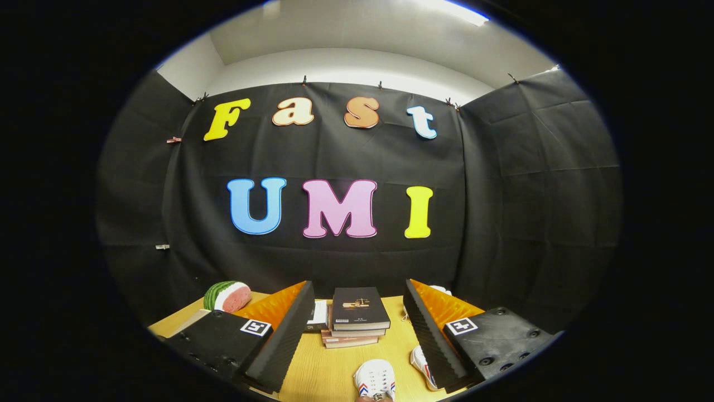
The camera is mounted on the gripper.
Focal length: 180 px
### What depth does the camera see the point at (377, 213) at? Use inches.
36.8 in

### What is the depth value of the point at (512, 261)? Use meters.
0.707 m

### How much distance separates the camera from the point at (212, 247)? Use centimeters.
76.3 cm

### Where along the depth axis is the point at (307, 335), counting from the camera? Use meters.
0.445 m

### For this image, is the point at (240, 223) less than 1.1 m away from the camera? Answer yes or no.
yes

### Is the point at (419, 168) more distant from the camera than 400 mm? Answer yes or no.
yes

